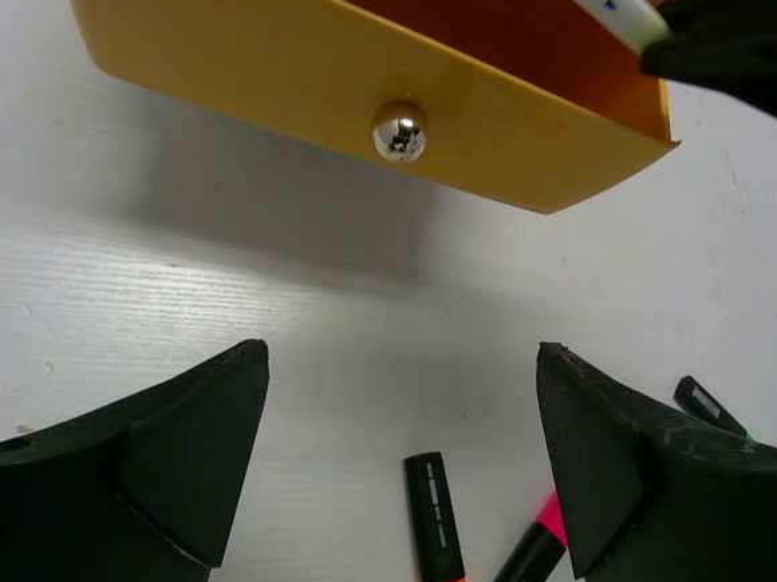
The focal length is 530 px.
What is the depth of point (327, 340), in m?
0.314
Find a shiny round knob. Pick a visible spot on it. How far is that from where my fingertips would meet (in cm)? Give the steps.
Where the fingertips would meet: at (399, 353), depth ≈ 14.9 cm
Shiny round knob: at (399, 122), depth ≈ 19.6 cm
Forward = object depth − fingertip depth = 19.6 − 14.9 = 4.7 cm
Right of the fingertips ≈ -0.2 cm
Down from the fingertips ≈ -8.1 cm
Distance = √(forward² + right² + down²) = √(4.7² + (-0.2)² + (-8.1)²) = 9.4 cm
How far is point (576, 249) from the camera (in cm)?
42.1
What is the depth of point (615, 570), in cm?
8.9
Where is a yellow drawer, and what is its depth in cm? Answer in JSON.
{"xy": [251, 44], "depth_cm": 17.3}
